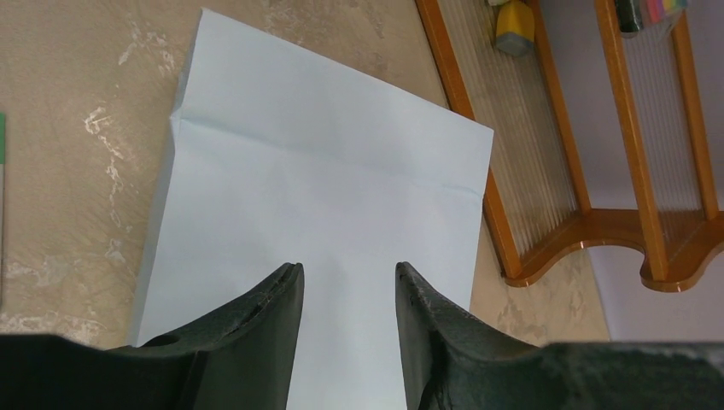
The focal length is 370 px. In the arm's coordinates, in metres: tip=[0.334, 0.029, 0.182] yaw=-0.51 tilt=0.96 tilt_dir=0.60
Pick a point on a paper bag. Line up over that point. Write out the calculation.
Paper bag: pixel (323, 174)
Spot straight below the gripper: (290, 250)
Offset right in the image ≈ 0.019 m
Offset up in the image ≈ 0.043 m
Image right, in the arm's axes = (cos(yaw), sin(yaw)) = (cos(-0.51), sin(-0.51)) = (0.873, -0.488)
Image up, in the arm's axes = (-sin(yaw), cos(yaw)) = (0.488, 0.873)
Move = offset right × image right + offset up × image up = 0.019 × (0.873, -0.488) + 0.043 × (0.488, 0.873) = (0.038, 0.028) m
New position = tip + move = (0.334, 0.029) + (0.038, 0.028) = (0.372, 0.057) m
Distance to move = √(0.038² + 0.028²) = 0.047 m
Lined up to begin with (within 0.02 m)? 0.047 ≥ 0.02, so no
